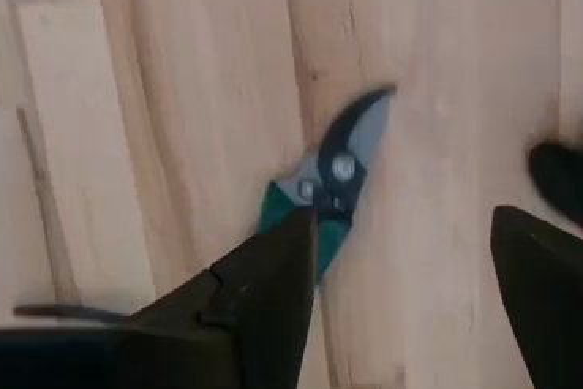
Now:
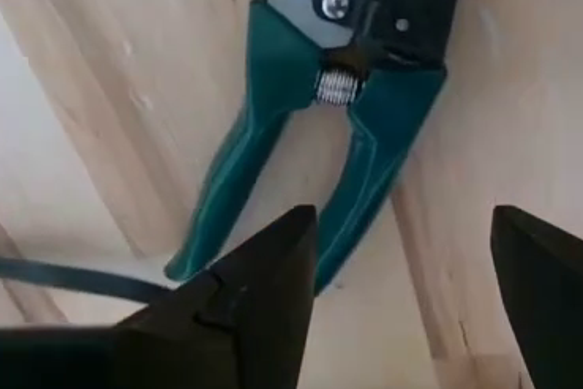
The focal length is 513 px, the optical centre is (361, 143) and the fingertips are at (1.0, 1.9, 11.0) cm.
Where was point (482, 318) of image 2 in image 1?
[361, 357]
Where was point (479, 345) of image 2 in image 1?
[357, 377]
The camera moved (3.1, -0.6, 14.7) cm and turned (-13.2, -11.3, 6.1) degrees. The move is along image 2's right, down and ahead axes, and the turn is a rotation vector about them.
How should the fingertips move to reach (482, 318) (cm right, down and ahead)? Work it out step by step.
Match in image 1: (361, 357)
Lens distortion: small
Corrected for the turn = (361, 357) rotated by (13.2, 11.3, -6.1) degrees = (476, 225)
Shift in y = 225 - 318 = -93 px
Pixels from centre = 225 - 143 = 82 px
Depth = (focal length · move down - pixels from centre · move ahead) / shift = (513 · (-0.6) - 82 · 14.7) / (-93) = (-307.8 - 1205.4) / (-93) = -1513.2 / (-93) = 16.3 cm
Right of the camera = (x - centre x) · depth / focal length = (482 - 361) · 16.3 / 513 = 3.8 cm
Down from the camera = (y - centre y) · depth / focal length = (318 - 143) · 16.3 / 513 = 5.6 cm
From the fingertips = (right, down, depth) - fingertips = (3.8, 5.6, 16.3) - (1.0, 1.9, 11.0) = (2.8, 3.7, 5.3) cm
If I closed now, would that point be between the fingertips? no
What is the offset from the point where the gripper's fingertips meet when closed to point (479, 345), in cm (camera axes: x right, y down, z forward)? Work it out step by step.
Match in image 1: (357, 377)
Lens distortion: small
Corrected for the turn = (357, 377) rotated by (13.2, 11.3, -6.1) degrees = (474, 243)
Shift in y = 243 - 345 = -102 px
Pixels from centre = 243 - 143 = 100 px
Depth = (focal length · move down - pixels from centre · move ahead) / shift = (513 · (-0.6) - 100 · 14.7) / (-102) = (-307.8 - 1470) / (-102) = -1777.8 / (-102) = 17.4 cm
Right of the camera = (x - centre x) · depth / focal length = (479 - 361) · 17.4 / 513 = 4.0 cm
Down from the camera = (y - centre y) · depth / focal length = (345 - 143) · 17.4 / 513 = 6.9 cm
From the fingertips = (right, down, depth) - fingertips = (4.0, 6.9, 17.4) - (1.0, 1.9, 11.0) = (3.0, 5.0, 6.4) cm
If I closed now, would that point be between the fingertips? no
